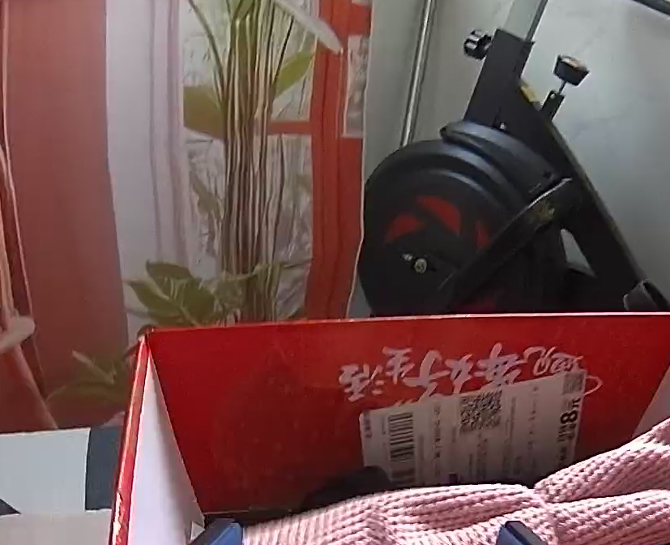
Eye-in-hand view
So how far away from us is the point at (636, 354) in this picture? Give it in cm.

32.1 cm

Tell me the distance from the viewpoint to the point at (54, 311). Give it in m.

0.635 m

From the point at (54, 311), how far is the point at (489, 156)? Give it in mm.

736 mm

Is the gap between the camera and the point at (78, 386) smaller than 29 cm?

no

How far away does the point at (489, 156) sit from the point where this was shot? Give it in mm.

1019 mm

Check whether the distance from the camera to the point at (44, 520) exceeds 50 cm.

no

